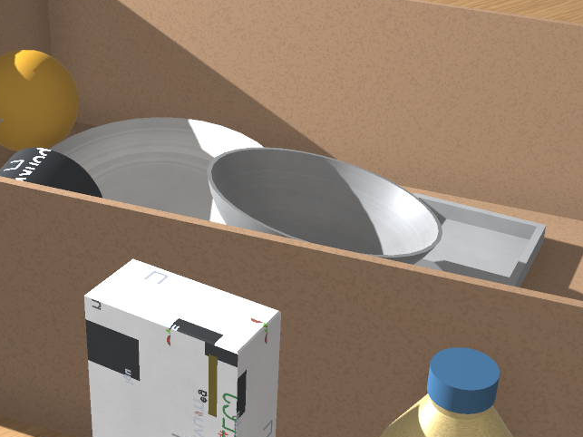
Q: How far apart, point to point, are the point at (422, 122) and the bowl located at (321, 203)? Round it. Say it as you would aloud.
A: six inches
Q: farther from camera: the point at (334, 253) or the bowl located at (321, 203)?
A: the bowl located at (321, 203)
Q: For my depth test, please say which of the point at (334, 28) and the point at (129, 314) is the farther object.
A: the point at (334, 28)
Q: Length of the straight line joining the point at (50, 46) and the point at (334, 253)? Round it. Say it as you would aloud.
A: twenty-two inches
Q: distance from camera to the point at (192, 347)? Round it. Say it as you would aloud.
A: nineteen inches
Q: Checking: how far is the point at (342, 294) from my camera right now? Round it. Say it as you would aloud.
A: twenty-two inches
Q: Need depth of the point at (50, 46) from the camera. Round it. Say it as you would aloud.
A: forty inches
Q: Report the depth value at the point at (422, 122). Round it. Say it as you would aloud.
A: thirty-seven inches
